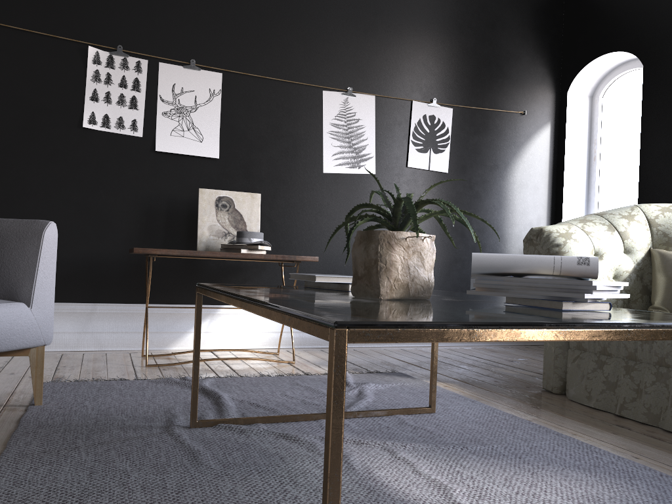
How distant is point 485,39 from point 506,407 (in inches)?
144

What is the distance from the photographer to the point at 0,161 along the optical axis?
383 cm

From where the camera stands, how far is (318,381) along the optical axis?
3254 millimetres

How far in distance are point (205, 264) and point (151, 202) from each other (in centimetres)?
59

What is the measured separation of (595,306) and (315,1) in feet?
12.9

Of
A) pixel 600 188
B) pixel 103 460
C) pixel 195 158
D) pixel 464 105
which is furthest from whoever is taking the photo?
pixel 600 188

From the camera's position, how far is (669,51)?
4509mm

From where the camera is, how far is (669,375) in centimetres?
259

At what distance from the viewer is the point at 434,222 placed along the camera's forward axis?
16.6 ft

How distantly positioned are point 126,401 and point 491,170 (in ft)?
12.6

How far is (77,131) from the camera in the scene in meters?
4.00

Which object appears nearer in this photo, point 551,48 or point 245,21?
point 245,21

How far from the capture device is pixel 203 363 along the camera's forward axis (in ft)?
12.2

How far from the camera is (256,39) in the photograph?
4.46 metres

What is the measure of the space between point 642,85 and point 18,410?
490 cm

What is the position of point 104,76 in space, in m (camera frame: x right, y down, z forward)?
(-1.62, -1.30, 4.05)

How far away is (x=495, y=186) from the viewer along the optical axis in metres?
5.31

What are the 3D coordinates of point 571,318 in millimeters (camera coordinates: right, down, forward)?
(488, 114, 1205)

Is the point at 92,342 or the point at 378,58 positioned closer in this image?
the point at 92,342

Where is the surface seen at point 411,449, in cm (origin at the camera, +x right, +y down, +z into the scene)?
(27, 67, 209)

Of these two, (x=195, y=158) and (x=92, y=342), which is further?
(x=195, y=158)

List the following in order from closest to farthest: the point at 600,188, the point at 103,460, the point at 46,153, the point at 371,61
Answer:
1. the point at 103,460
2. the point at 46,153
3. the point at 371,61
4. the point at 600,188

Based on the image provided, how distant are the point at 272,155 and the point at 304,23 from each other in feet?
3.57
